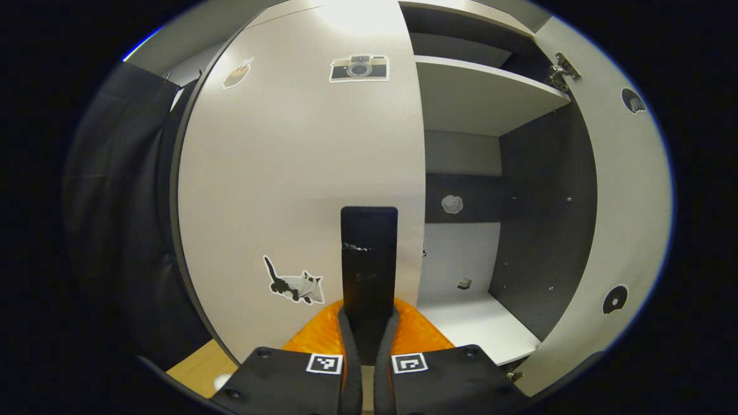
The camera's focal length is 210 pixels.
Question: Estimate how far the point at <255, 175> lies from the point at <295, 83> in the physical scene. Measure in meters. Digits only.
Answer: 0.097

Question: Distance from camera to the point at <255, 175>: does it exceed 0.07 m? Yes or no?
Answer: yes

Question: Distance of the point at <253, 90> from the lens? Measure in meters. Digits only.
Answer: 0.140

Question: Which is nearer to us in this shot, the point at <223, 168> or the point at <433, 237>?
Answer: point at <223, 168>

